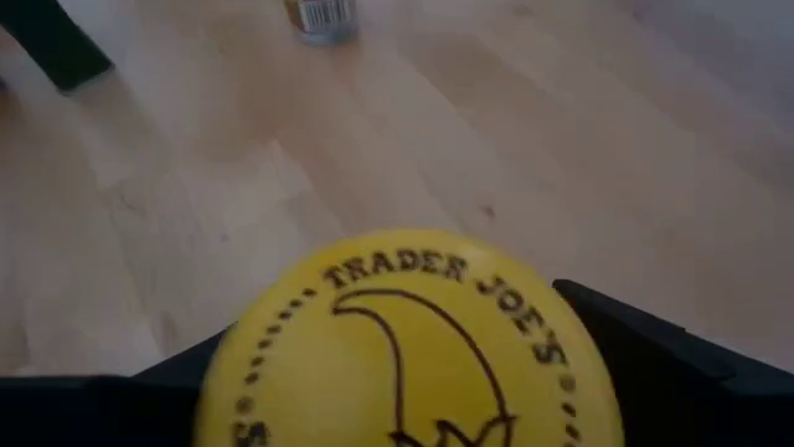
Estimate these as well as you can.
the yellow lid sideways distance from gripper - left 1 cm
